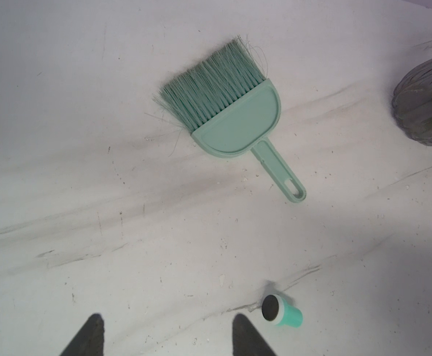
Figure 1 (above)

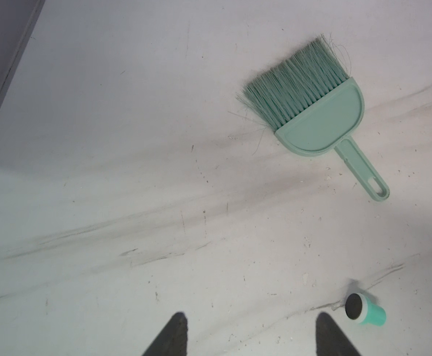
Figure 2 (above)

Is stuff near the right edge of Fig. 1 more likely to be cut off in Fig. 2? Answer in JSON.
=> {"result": "yes"}
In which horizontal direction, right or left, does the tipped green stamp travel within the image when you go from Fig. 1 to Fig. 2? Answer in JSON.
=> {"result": "right"}
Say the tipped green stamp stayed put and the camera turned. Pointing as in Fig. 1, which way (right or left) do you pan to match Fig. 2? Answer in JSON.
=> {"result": "left"}
